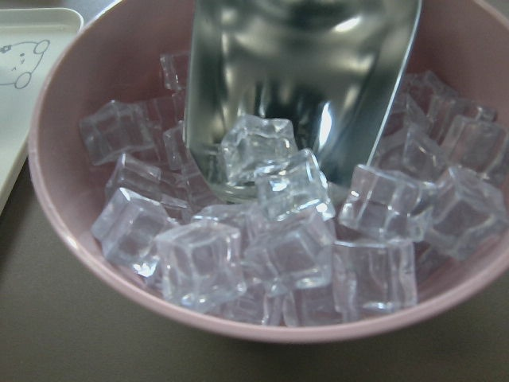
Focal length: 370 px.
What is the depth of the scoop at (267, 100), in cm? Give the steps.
Physical span ≈ 9.7 cm
Opposite edges: (187, 100), (392, 100)
Span in pixels = 392 − 187 = 205 px
Depth = focal length × physical span / span in pixels = 370 × 9.7 / 205 = 17.5 cm
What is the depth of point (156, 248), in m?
0.141
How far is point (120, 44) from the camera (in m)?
0.193
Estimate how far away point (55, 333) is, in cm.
19.2
